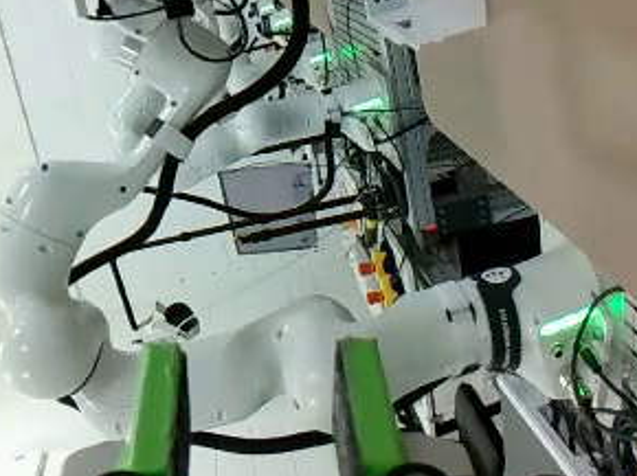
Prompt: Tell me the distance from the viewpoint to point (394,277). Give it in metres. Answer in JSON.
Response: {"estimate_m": 2.22}

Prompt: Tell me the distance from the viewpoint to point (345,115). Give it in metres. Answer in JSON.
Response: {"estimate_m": 2.14}

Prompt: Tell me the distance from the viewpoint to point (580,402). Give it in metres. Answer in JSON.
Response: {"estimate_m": 0.91}

